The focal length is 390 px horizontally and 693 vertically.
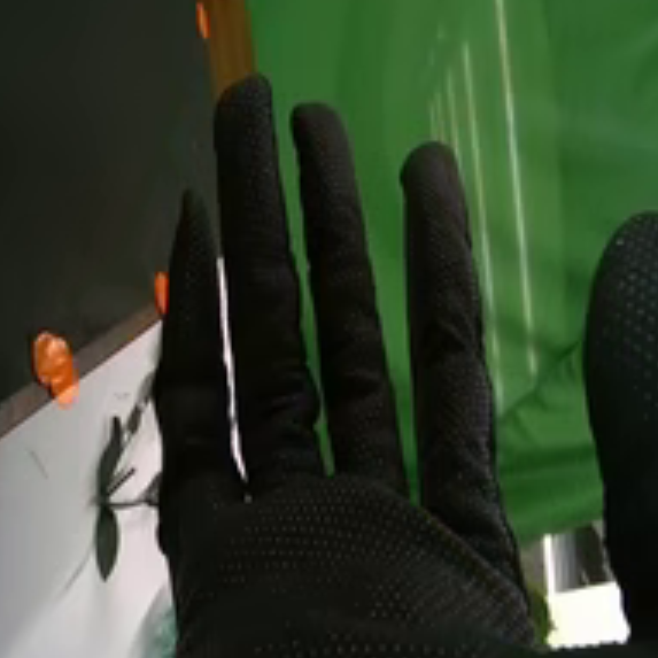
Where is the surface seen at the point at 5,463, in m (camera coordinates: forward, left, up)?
(0.149, 0.124, -0.029)

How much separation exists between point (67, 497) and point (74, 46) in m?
0.132

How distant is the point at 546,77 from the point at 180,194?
1.294 m

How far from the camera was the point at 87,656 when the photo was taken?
172 millimetres

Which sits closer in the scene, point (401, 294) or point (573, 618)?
point (401, 294)

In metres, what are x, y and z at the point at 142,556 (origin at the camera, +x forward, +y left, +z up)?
(0.208, 0.099, -0.068)

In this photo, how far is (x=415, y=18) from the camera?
4.034 ft

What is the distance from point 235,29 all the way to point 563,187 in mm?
1192

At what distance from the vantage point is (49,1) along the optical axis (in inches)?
7.56

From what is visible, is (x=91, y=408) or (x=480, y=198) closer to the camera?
(x=91, y=408)

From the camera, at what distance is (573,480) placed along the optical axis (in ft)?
4.306

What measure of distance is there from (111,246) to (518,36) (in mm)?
1332

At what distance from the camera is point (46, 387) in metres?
0.167

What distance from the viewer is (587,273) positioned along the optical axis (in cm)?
126.3

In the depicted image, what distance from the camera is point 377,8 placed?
1.236 m

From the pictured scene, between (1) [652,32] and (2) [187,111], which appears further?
(1) [652,32]

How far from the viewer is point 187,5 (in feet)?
1.081

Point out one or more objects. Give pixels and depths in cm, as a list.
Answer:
- dark leafy stem (111, 487): 19.3 cm
- white sheet (29, 532): 15.4 cm
